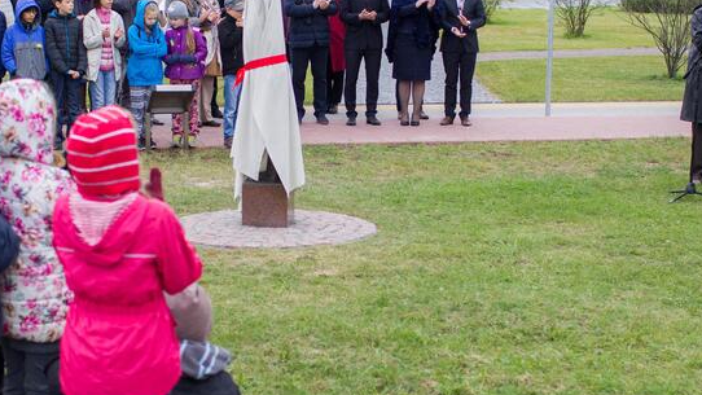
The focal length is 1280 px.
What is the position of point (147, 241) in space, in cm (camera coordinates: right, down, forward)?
(-64, 14, 400)

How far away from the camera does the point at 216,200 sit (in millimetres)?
11787

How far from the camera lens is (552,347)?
7063 millimetres

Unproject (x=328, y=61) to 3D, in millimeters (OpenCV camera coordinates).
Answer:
(-306, -1828, 17219)

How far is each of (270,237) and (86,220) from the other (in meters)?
5.91

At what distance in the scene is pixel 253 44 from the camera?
986 centimetres

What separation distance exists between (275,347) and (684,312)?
2.60 m

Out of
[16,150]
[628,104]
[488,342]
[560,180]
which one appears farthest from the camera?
[628,104]

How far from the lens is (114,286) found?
13.1 ft

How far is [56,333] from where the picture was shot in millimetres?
4866

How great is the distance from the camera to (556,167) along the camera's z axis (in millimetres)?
13851

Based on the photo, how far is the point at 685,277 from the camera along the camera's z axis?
874 cm

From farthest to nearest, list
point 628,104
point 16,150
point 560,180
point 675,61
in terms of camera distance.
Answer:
point 675,61, point 628,104, point 560,180, point 16,150

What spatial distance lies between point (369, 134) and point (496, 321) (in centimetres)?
862

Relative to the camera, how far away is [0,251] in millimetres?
4598

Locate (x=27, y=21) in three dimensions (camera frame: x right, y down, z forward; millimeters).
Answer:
(-3507, -1912, 13815)

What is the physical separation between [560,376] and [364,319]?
1455 millimetres

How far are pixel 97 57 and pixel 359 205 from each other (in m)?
4.24

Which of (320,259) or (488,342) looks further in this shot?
(320,259)

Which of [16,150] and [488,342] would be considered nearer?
[16,150]

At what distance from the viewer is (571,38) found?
3326cm

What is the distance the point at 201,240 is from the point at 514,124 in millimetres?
8212

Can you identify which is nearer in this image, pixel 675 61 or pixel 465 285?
pixel 465 285
